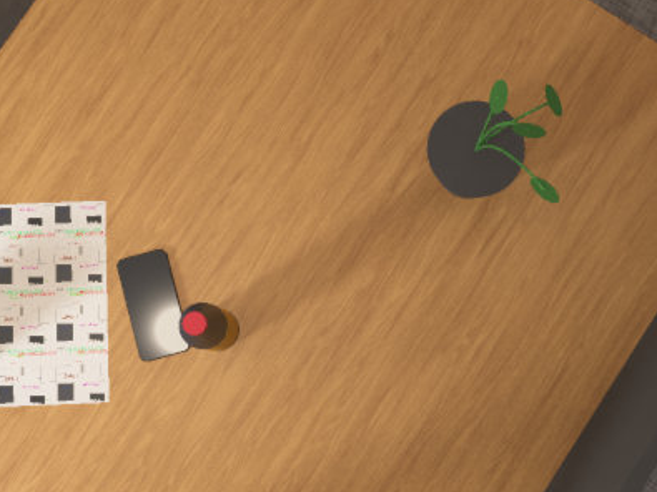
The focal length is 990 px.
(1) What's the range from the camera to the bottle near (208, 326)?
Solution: 4.3 ft.
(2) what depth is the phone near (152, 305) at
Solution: 4.8 ft.
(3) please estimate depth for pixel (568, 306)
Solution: 4.7 ft.
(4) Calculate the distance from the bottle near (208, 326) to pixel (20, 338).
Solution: 1.1 ft.
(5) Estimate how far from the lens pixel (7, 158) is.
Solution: 5.0 ft.
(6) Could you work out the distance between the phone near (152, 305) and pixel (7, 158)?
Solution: 1.0 ft.
